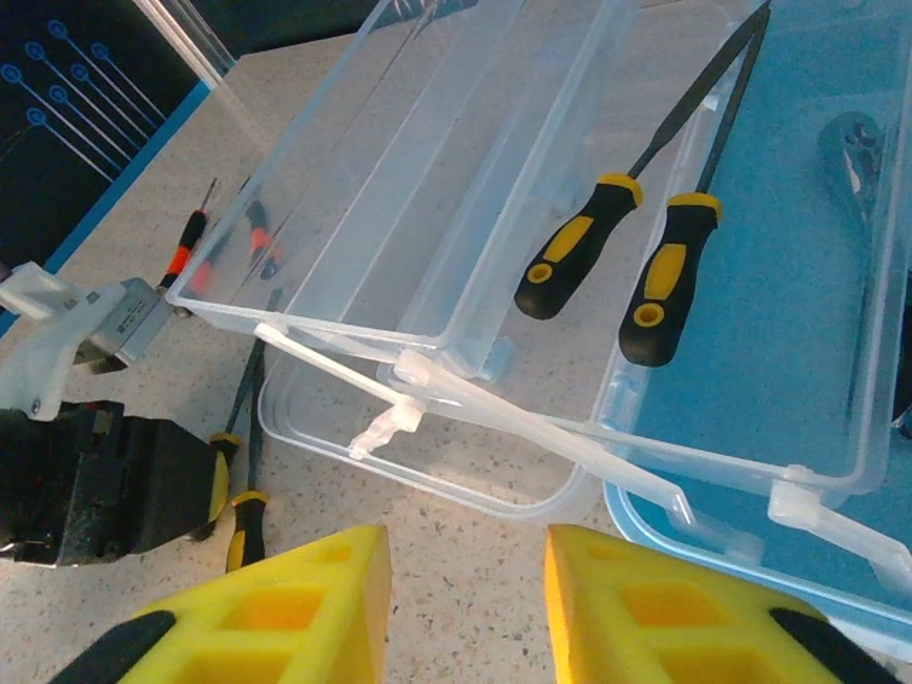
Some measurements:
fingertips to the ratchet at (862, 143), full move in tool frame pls right by 0.174 m, then up by 0.046 m, then forward by 0.188 m
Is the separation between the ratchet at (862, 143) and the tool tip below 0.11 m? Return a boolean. false
